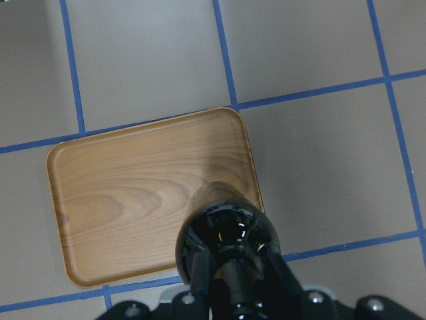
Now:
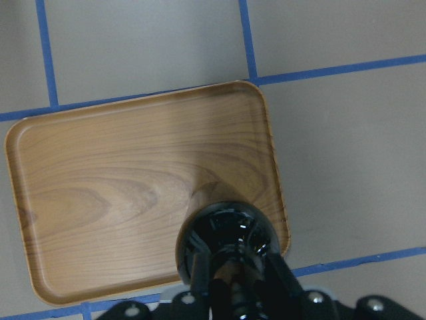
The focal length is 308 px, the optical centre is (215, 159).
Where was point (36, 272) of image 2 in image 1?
[68, 261]
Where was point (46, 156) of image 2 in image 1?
[76, 171]
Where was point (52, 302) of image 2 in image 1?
[81, 285]
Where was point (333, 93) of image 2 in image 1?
[299, 113]
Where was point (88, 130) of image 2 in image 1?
[107, 150]
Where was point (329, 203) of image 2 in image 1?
[300, 202]
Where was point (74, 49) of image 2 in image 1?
[97, 89]
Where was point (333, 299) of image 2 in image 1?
on the gripper
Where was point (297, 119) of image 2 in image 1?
[271, 135]
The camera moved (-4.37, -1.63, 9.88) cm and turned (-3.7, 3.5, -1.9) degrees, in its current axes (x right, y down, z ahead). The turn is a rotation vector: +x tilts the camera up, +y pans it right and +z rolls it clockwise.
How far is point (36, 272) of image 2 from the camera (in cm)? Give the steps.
Match in image 1: (68, 261)
Lens distortion: small
Without the rotation = (68, 261) rotated by (3.7, -3.5, 1.9) degrees = (44, 237)
Parallax in y = 237 − 272 = -35 px
Pixels from centre = 237 − 159 = 78 px
Depth = (focal length × move down − pixels from centre × move ahead) ÷ parallax = (308 × (-1.63) − 78 × 9.88) ÷ (-35) = (-502.04 − 770.64) ÷ (-35) = -1272.68 ÷ (-35) = 36.4 cm
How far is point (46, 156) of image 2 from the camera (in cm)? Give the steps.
Match in image 1: (76, 171)
Lens distortion: small
Without the rotation = (76, 171) rotated by (3.7, -3.5, 1.9) degrees = (53, 146)
Parallax in y = 146 − 156 = -10 px
Pixels from centre = 146 − 159 = -13 px
Depth = (focal length × move down − pixels from centre × move ahead) ÷ parallax = (308 × (-1.63) − (-13) × 9.88) ÷ (-10) = (-502.04 − (-128.44)) ÷ (-10) = -373.6 ÷ (-10) = 37.4 cm
